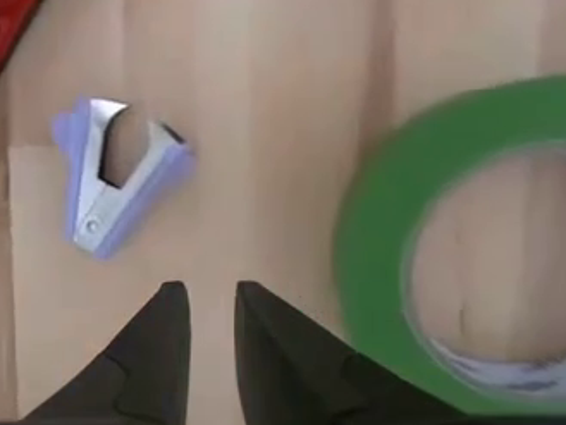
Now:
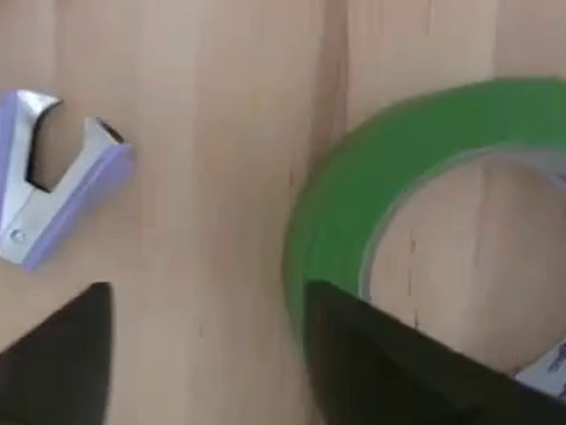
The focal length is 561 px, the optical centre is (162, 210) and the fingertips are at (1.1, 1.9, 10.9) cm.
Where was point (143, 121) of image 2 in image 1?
[203, 120]
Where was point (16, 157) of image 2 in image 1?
[90, 157]
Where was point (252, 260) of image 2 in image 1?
[304, 250]
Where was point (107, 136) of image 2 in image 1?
[170, 139]
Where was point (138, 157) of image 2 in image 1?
[199, 154]
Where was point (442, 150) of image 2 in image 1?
[482, 147]
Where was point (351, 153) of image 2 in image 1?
[395, 149]
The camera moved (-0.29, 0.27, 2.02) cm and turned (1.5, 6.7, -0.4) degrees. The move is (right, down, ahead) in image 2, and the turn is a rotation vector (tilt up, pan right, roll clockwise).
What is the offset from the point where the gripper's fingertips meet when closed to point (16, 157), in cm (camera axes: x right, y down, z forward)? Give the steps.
Same point in image 1: (90, 157)
Lens distortion: small
Without the rotation = (90, 157) rotated by (-1.5, -6.7, 0.4) degrees = (23, 170)
Disparity in y = 170 − 157 = 13 px
Pixels from centre = 170 − 210 = -40 px
Depth = (focal length × move down − pixels from centre × move ahead) / disparity = (561 × 0.27 − (-40) × 2.02) / 13 = (151.47 − (-80.8)) / 13 = 232.27 / 13 = 17.9 cm
Right of the camera = (x − centre x) × depth / focal length = (16 − 162) × 17.9 / 561 = -4.7 cm
Down from the camera = (y − centre y) × depth / focal length = (157 − 210) × 17.9 / 561 = -1.7 cm
Offset = (right, down, depth) − fingertips = (-4.7, -1.7, 17.9) − (1.1, 1.9, 10.9) = (-5.8, -3.6, 7.0) cm
Between the fingers? no
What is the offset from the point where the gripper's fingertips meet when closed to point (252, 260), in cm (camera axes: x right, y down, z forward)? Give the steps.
Same point in image 1: (304, 250)
Lens distortion: small
Without the rotation = (304, 250) rotated by (-1.5, -6.7, 0.4) degrees = (236, 265)
Disparity in x = 236 − 252 = -16 px
Pixels from centre = 236 − 162 = 74 px
Depth = (focal length × move right − pixels from centre × move ahead) / disparity = (561 × (-0.29) − 74 × 2.02) / (-16) = (-162.69 − 149.48) / (-16) = -312.17 / (-16) = 19.5 cm
Right of the camera = (x − centre x) × depth / focal length = (252 − 162) × 19.5 / 561 = 3.1 cm
Down from the camera = (y − centre y) × depth / focal length = (260 − 210) × 19.5 / 561 = 1.7 cm
Offset = (right, down, depth) − fingertips = (3.1, 1.7, 19.5) − (1.1, 1.9, 10.9) = (2.0, -0.2, 8.6) cm
Between the fingers? no
